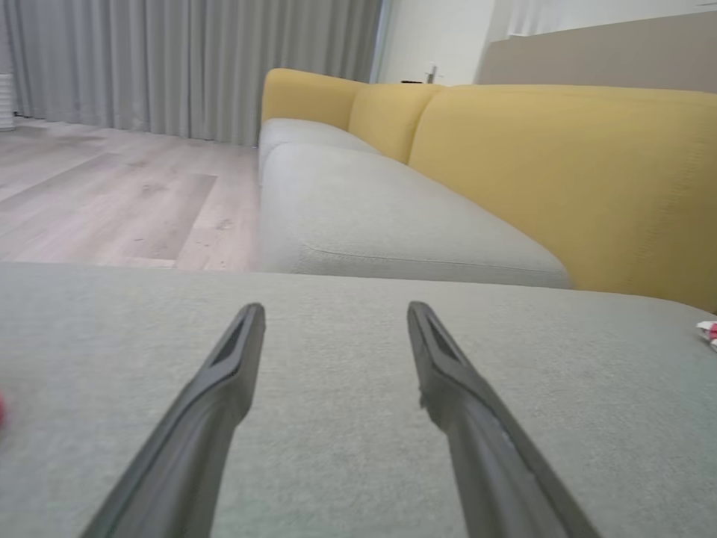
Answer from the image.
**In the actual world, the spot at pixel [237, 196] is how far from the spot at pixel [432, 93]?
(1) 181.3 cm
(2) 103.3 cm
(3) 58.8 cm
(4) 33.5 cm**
2

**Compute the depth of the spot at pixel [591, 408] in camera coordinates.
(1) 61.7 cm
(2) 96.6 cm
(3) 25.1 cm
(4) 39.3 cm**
3

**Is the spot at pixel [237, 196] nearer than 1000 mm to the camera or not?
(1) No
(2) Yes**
1

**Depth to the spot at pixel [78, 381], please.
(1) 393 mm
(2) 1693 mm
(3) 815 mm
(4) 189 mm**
4

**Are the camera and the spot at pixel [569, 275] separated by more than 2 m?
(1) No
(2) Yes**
1

